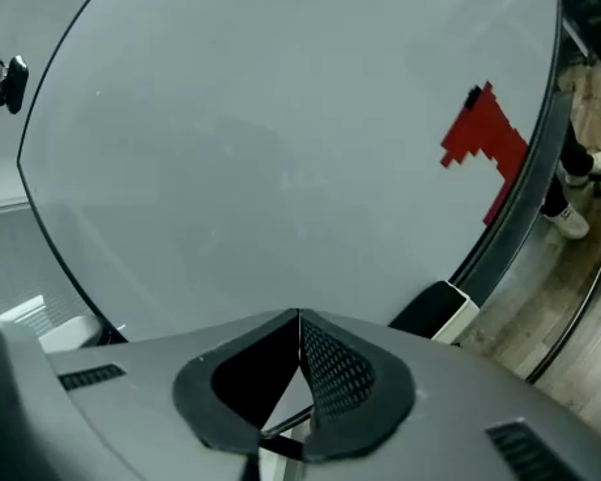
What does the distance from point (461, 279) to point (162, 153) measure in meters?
0.327

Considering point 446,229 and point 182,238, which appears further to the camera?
point 182,238

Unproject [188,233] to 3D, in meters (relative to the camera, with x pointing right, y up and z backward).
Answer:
(-0.113, 0.005, -0.184)

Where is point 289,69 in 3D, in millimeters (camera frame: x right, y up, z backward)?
(-10, 150, -137)

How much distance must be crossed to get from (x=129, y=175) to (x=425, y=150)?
1.007 ft

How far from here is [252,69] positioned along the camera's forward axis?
139 mm

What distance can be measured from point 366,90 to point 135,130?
0.247m

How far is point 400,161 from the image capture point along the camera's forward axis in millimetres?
149

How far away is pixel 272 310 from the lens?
19.6cm

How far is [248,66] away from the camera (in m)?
0.138

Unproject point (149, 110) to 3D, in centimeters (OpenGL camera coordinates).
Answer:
(-16.6, 13.7, -15.5)

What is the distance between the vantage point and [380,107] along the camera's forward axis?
5.47 inches

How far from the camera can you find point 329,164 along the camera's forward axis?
156mm

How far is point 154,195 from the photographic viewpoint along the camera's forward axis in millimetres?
178

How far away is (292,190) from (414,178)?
108 mm

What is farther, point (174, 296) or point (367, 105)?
point (174, 296)

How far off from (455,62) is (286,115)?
18.1 cm

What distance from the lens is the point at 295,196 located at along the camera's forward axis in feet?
0.543

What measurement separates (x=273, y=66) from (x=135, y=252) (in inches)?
10.05

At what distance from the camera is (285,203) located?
0.168 metres
